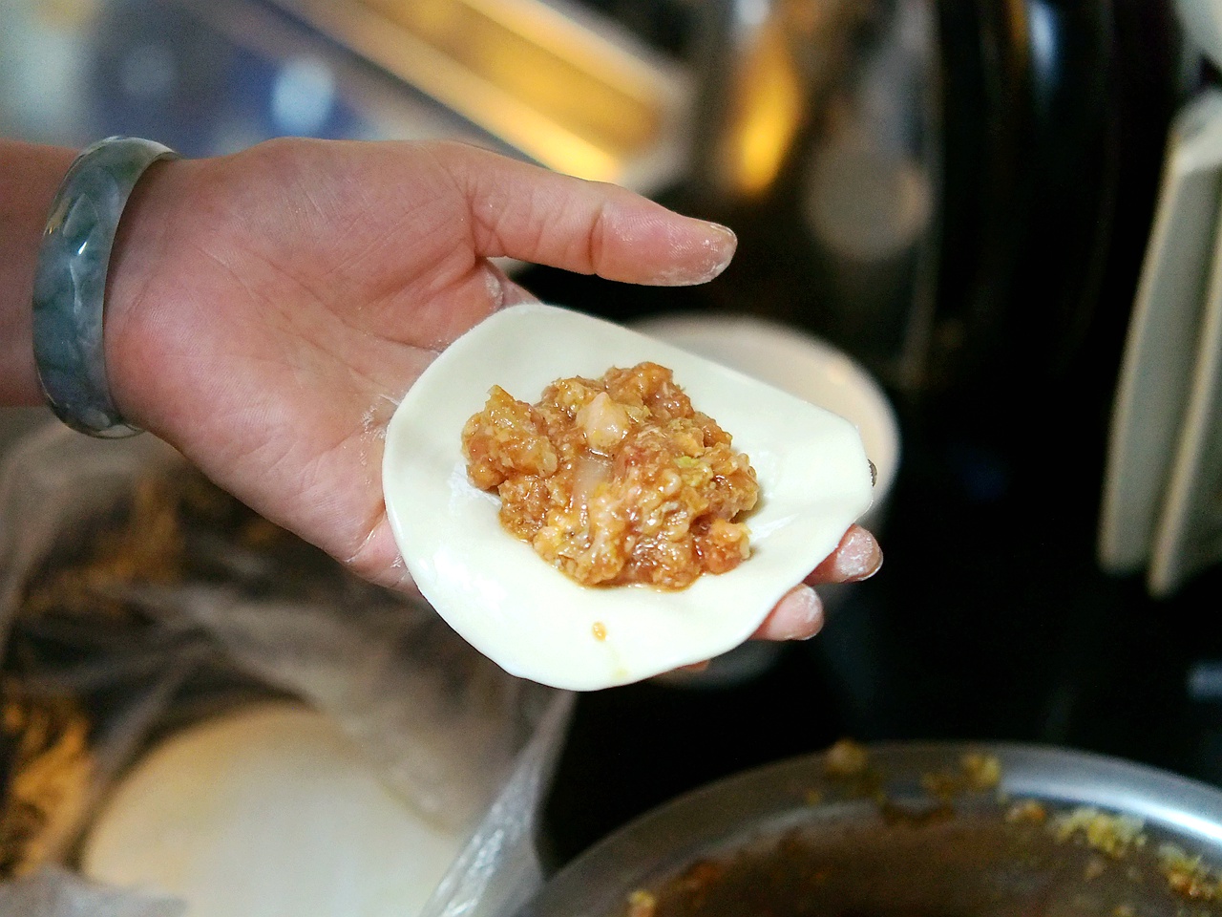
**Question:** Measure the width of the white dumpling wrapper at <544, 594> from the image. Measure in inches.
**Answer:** ~4.1 inches

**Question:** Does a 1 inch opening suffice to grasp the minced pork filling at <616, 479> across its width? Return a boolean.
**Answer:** False

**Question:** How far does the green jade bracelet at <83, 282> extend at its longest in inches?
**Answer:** ~2.4 inches

